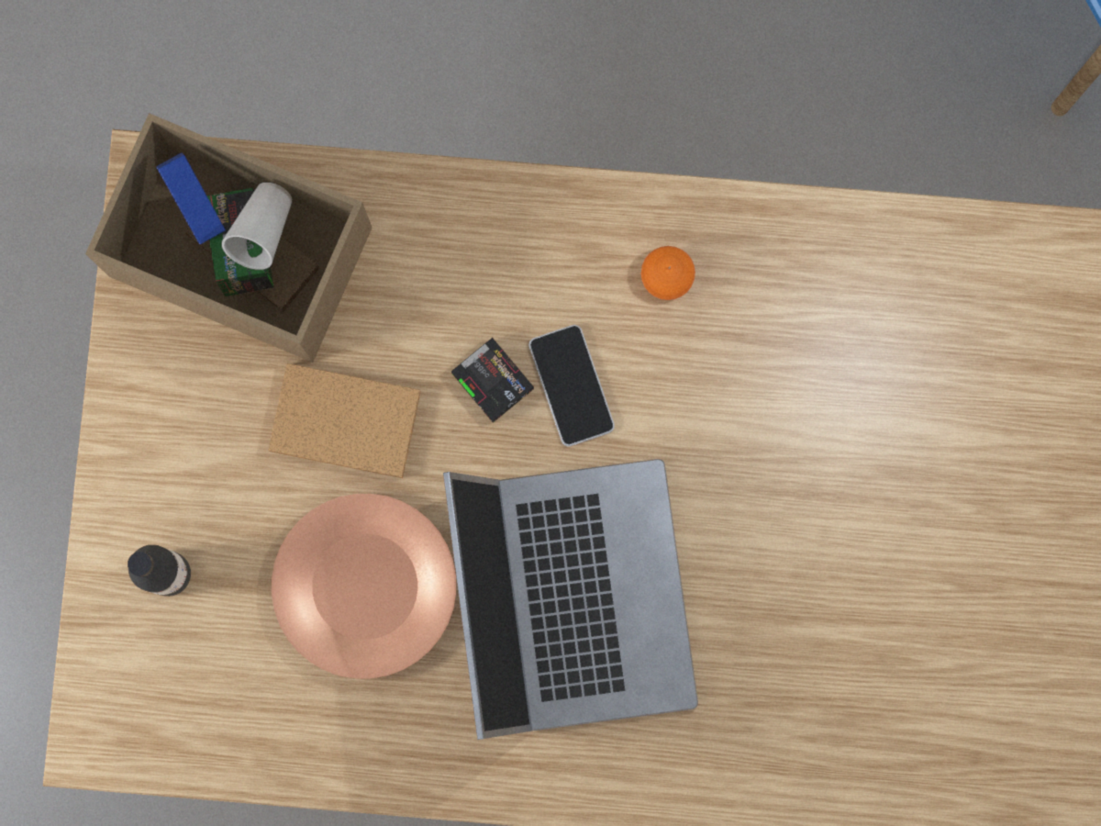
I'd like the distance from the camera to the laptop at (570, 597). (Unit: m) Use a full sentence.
The camera is separated from the laptop at (570, 597) by 3.27m.

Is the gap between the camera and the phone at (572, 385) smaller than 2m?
No

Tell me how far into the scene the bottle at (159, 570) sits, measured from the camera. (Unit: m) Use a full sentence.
Relative to the camera, the bottle at (159, 570) sits at a depth of 3.11m.

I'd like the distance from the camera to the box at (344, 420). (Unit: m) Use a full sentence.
Along the camera's viewing axis, the box at (344, 420) is 3.29m out.

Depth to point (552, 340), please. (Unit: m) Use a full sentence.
Along the camera's viewing axis, point (552, 340) is 3.32m out.

